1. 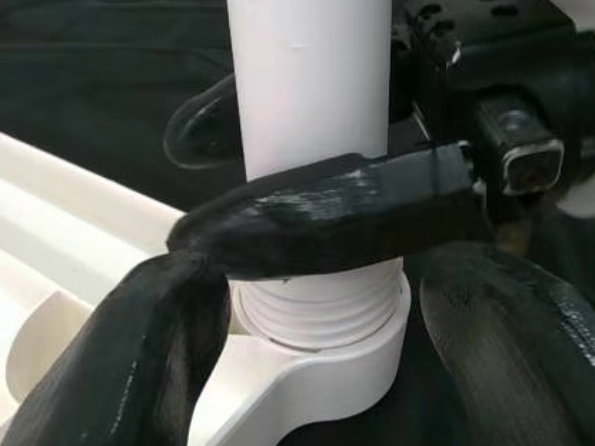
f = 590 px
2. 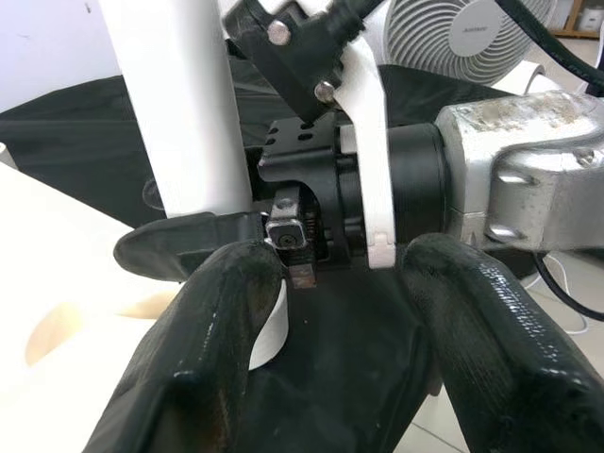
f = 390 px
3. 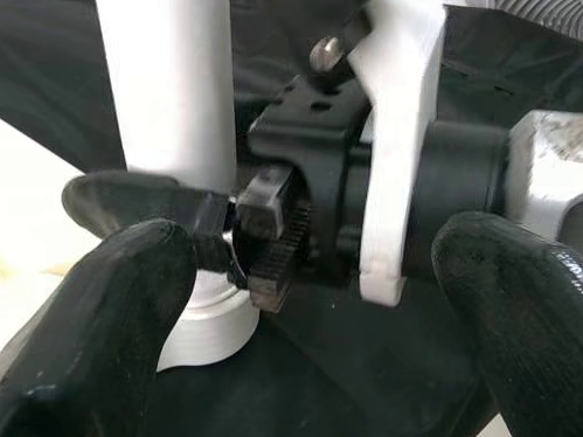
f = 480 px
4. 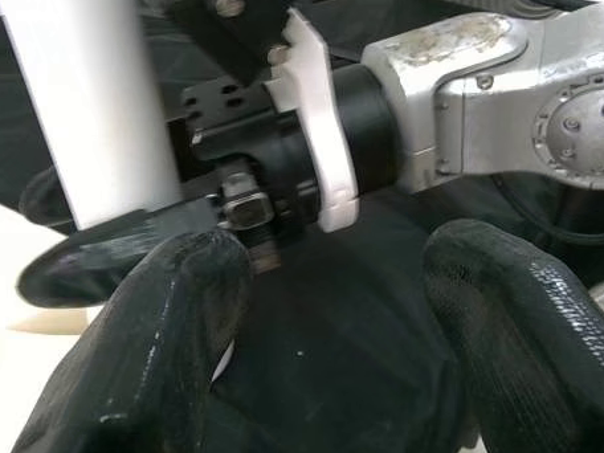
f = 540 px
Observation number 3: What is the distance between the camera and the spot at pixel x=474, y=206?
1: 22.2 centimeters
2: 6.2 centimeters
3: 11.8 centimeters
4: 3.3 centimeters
3: 11.8 centimeters

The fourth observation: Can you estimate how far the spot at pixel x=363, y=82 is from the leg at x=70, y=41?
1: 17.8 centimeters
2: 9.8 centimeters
2: 9.8 centimeters

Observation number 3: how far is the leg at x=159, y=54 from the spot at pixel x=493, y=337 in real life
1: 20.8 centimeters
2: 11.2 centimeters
2: 11.2 centimeters

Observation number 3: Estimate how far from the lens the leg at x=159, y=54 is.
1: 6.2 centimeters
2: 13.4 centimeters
2: 13.4 centimeters

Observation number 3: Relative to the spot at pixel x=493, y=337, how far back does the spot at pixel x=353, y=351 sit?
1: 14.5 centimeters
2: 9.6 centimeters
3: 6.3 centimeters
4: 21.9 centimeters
1: 14.5 centimeters

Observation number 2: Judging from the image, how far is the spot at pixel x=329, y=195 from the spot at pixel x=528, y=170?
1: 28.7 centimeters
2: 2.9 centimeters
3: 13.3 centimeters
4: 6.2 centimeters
4: 6.2 centimeters

